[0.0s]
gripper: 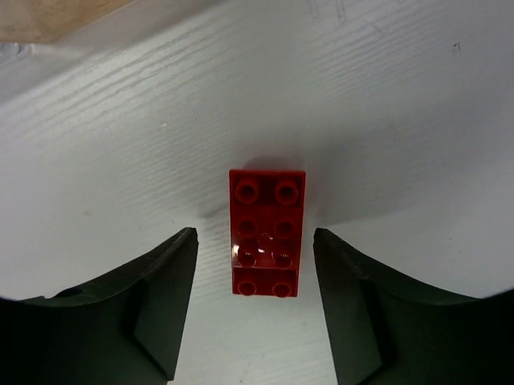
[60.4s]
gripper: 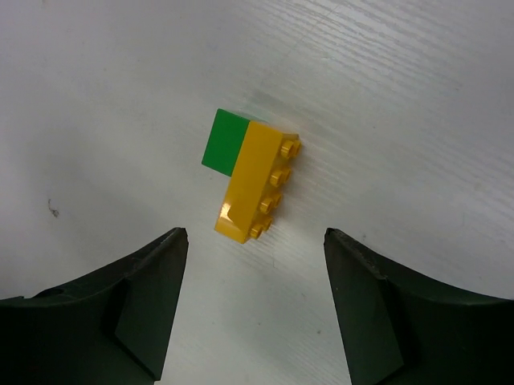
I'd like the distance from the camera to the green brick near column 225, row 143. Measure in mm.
Approximately 166 millimetres

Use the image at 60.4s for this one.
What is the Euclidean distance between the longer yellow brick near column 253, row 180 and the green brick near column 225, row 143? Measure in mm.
Approximately 25 millimetres

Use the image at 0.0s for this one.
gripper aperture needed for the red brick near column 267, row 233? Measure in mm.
Approximately 31 millimetres

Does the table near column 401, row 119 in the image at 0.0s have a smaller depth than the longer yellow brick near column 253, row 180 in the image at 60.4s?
Yes

